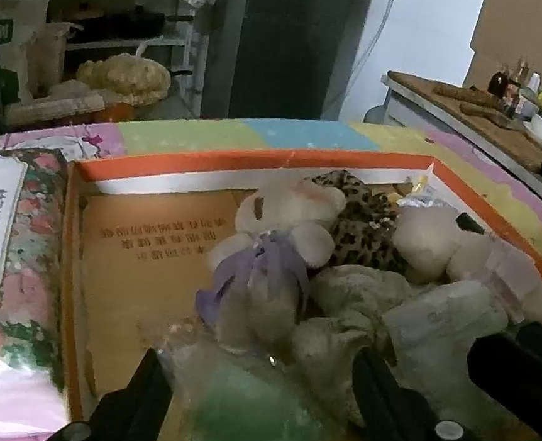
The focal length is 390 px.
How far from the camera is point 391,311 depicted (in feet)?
0.495

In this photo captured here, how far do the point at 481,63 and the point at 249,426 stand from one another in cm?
168.7

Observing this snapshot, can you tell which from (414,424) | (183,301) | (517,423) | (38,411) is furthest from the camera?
(183,301)

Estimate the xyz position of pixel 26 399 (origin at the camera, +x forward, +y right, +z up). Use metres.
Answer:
(0.095, -0.078, -0.055)

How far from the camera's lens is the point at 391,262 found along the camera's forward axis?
0.648 ft

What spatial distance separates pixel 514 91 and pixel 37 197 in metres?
1.543

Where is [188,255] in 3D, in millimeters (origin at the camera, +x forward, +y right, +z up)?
(210, -46, -19)

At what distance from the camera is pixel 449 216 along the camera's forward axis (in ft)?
0.678

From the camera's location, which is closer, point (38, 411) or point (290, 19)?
point (38, 411)

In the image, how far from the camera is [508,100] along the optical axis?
48.01 inches

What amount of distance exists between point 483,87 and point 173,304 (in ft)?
5.310

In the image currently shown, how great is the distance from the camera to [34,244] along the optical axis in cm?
12.7

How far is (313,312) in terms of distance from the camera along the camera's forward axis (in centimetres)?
17.2

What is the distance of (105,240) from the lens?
0.672 ft

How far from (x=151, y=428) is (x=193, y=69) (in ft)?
7.185

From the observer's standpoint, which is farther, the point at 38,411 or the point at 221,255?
the point at 221,255

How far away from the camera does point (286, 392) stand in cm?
10.9

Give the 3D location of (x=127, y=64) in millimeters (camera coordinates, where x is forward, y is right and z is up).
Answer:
(1053, -431, 483)

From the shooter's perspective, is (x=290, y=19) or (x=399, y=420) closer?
(x=399, y=420)

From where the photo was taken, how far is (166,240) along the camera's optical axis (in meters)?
0.215

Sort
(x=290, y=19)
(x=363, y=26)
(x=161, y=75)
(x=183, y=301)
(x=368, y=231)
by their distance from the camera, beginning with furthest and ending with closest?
(x=363, y=26) > (x=290, y=19) > (x=161, y=75) > (x=368, y=231) > (x=183, y=301)

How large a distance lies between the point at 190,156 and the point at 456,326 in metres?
0.182

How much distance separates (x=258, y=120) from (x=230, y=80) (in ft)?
5.117
